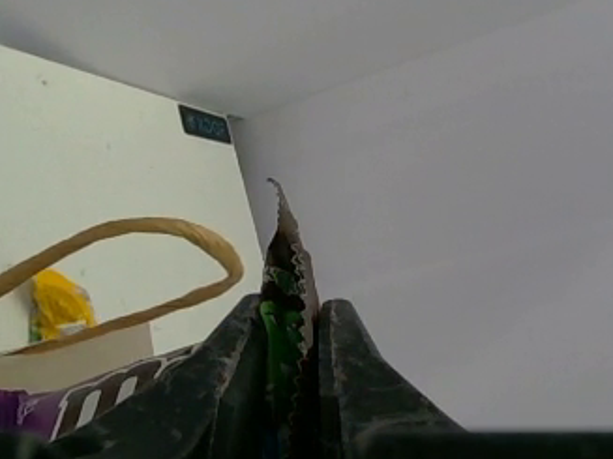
**Question:** How far does the spot at (x=299, y=163) lie from the point of view of this shot?
(A) 19.0 inches
(B) 36.0 inches
**Answer:** (B)

**Question:** please estimate depth for the spot at (x=473, y=298)
(A) 33.0 inches
(B) 64.5 inches
**Answer:** (A)

**Question:** Does the spot at (x=263, y=111) appear closer to the camera than the spot at (x=38, y=132) in this picture?
(A) Yes
(B) No
**Answer:** (B)

**Question:** Checking: how far is the spot at (x=484, y=132) from my camera right now?
(A) 32.8 inches
(B) 15.5 inches
**Answer:** (A)

